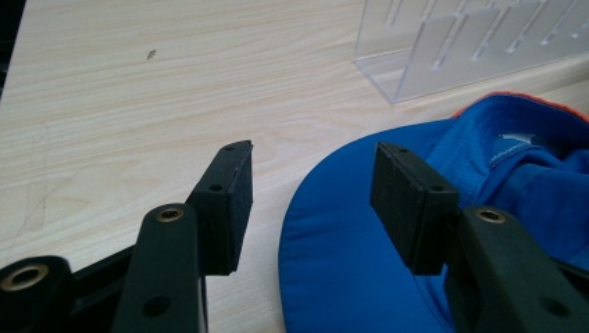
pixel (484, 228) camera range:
0.066 meters
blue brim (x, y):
(334, 236)
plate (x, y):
not in the image
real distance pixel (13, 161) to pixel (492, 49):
0.349 meters
